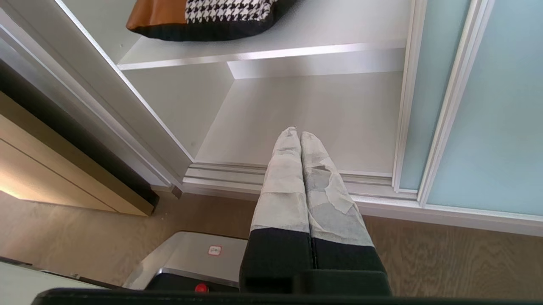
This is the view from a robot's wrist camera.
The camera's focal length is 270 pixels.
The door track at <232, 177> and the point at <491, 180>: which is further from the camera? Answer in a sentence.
The door track at <232, 177> is deeper.
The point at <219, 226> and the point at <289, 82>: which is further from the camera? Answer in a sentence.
The point at <289, 82> is deeper.
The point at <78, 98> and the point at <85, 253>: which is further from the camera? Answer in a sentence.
The point at <85, 253> is deeper.
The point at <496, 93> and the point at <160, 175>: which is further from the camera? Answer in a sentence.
The point at <160, 175> is deeper.
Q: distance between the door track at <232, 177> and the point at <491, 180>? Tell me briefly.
72.8 cm or so.
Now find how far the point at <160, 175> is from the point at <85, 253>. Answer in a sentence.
My estimate is 42.4 cm.
